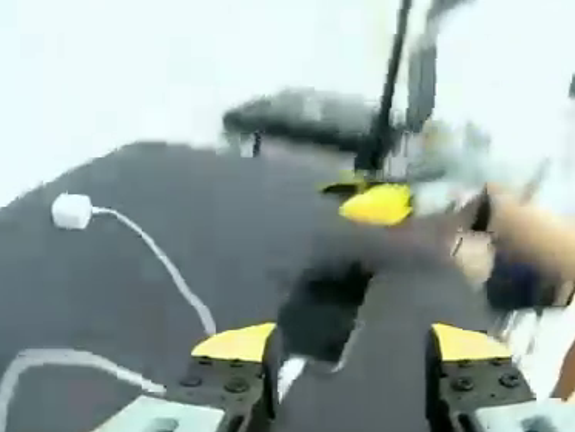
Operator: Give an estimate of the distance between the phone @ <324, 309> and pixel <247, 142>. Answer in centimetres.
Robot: approximately 104.0 cm
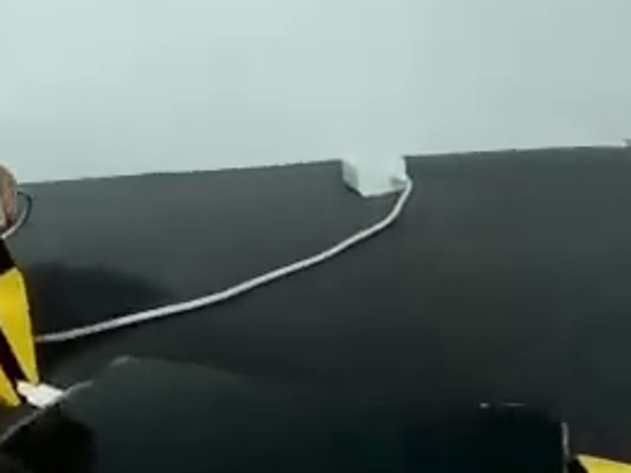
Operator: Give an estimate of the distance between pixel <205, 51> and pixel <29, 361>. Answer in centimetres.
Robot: approximately 50.0 cm
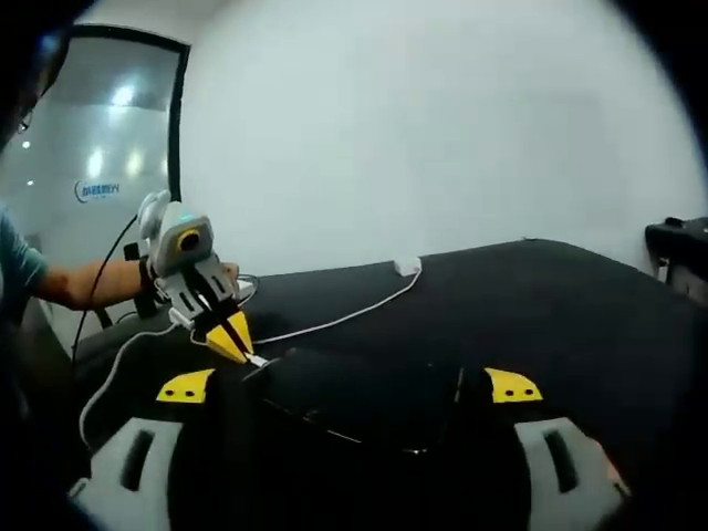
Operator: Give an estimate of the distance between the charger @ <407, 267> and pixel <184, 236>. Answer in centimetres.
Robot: approximately 37.3 cm
